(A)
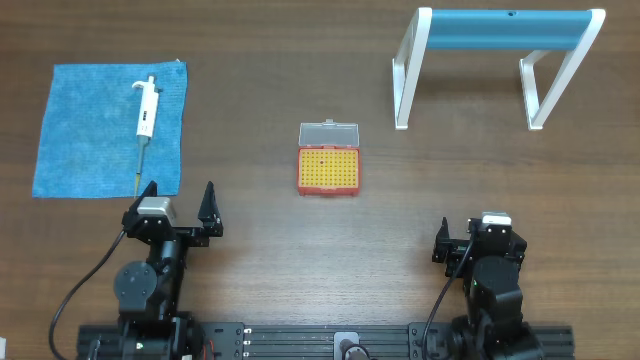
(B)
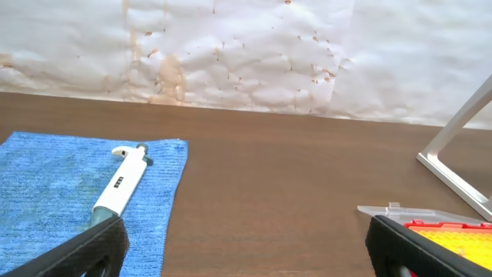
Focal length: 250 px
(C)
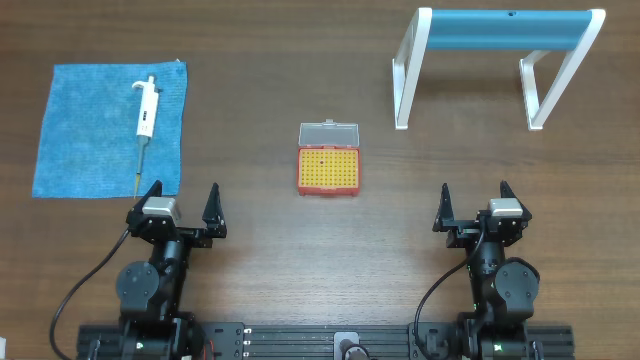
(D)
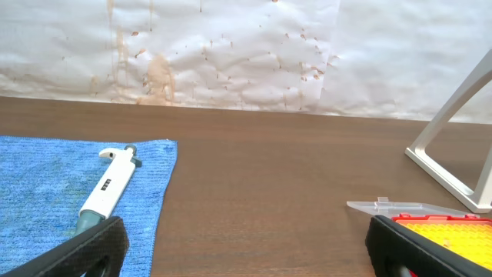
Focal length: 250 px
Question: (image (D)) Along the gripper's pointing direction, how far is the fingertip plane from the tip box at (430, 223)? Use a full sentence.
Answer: Projected onto the approach axis, the distance from the fingertips to the tip box at (430, 223) comes to 14.7 centimeters.

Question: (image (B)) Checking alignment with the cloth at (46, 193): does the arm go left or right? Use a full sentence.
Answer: To grasp the cloth at (46, 193), the jaws have to slide left.

